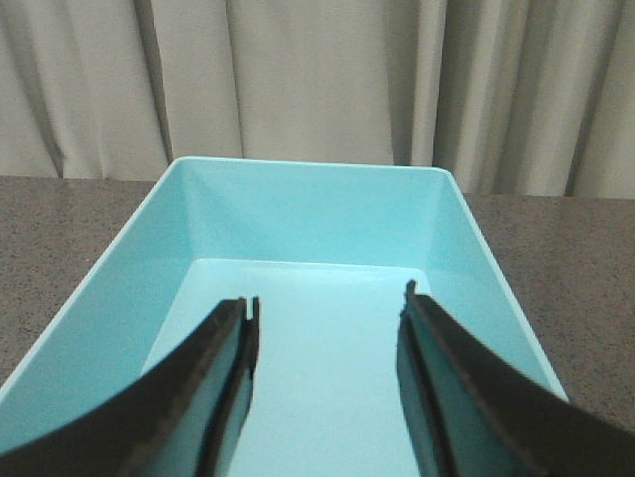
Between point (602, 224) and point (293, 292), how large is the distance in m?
0.374

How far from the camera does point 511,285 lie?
0.500 metres

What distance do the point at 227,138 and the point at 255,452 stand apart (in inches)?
15.75

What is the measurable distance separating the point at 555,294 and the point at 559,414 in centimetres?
45.7

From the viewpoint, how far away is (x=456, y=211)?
16.48 inches

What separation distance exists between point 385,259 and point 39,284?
11.97 inches

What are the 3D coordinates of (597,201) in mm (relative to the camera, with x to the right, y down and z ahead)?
(345, -46, 669)

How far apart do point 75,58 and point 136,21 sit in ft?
0.284

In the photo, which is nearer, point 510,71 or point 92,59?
point 92,59

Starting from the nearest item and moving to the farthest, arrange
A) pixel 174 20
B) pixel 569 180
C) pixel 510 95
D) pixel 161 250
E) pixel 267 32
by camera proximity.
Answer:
pixel 161 250
pixel 174 20
pixel 267 32
pixel 510 95
pixel 569 180

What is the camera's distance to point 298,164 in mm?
466

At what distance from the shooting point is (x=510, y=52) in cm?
62.8

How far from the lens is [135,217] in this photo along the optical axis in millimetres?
368

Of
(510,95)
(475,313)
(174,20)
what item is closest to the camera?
(475,313)

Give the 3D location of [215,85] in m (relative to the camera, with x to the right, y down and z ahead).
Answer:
(-0.115, -0.172, 0.607)

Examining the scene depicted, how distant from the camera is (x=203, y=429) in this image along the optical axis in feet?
0.280

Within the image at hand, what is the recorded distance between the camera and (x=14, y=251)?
1.715ft

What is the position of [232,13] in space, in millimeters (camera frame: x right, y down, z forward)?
(-95, -249, 593)

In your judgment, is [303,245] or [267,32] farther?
[267,32]

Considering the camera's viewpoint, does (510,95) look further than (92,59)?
Yes

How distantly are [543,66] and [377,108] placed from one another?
0.665 ft

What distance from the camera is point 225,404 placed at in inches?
3.91

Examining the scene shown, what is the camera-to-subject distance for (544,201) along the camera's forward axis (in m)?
0.665
